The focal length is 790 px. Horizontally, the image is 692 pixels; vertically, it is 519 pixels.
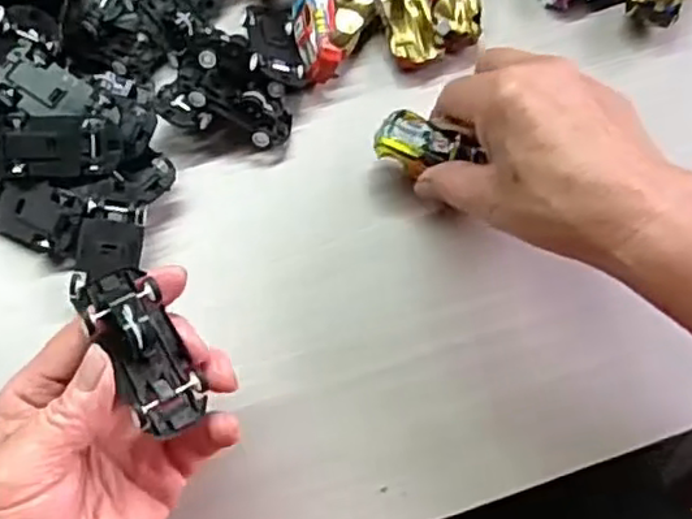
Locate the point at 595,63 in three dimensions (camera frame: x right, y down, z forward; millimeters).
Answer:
(140, -112, 460)

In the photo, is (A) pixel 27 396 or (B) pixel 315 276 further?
(B) pixel 315 276

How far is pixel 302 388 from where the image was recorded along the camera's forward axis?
381 millimetres

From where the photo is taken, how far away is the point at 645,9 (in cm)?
45.3

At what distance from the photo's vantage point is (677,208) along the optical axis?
0.312 metres

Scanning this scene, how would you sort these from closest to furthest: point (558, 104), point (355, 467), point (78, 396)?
point (78, 396), point (558, 104), point (355, 467)

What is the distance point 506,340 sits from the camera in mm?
397

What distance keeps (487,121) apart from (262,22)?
0.158m

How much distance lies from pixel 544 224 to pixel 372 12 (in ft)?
0.631

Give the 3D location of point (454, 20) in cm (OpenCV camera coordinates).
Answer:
(6.1, -13.8, 45.6)

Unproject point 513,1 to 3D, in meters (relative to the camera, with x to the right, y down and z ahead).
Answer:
(0.097, -0.151, 0.469)

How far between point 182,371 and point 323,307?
0.369 feet

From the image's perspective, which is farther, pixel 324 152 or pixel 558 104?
pixel 324 152

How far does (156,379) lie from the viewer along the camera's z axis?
0.295 metres

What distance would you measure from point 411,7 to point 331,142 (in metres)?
0.096

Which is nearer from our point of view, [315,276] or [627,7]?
[315,276]

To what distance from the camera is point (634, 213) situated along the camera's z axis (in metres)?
0.310

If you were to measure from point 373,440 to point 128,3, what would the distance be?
0.264 m

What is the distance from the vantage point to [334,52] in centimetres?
41.7

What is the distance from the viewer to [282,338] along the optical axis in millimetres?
389

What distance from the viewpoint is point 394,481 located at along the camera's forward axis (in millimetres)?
365

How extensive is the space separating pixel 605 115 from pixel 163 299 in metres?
0.196

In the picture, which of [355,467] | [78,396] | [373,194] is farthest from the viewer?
[373,194]
